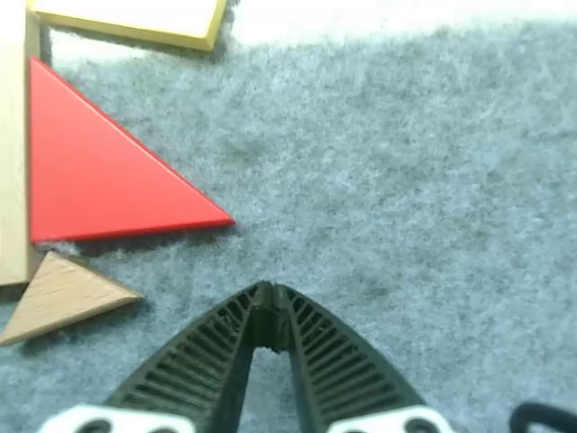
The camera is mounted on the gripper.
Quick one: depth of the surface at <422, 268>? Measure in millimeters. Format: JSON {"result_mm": 135}
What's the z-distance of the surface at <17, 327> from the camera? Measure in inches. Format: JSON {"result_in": 5.1}
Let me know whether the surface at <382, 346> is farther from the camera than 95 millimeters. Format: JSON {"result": true}
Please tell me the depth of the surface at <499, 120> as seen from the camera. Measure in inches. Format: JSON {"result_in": 5.5}
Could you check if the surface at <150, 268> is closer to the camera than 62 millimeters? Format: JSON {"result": false}
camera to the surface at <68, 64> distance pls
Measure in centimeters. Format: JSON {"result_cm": 15.4}
